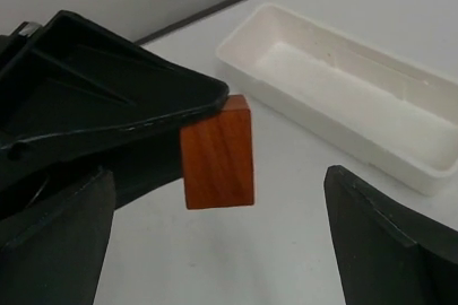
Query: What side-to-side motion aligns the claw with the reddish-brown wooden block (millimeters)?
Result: left: 2 mm
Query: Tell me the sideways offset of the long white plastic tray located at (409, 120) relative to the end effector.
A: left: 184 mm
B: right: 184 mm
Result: B
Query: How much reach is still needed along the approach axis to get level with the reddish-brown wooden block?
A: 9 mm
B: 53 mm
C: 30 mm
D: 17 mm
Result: C
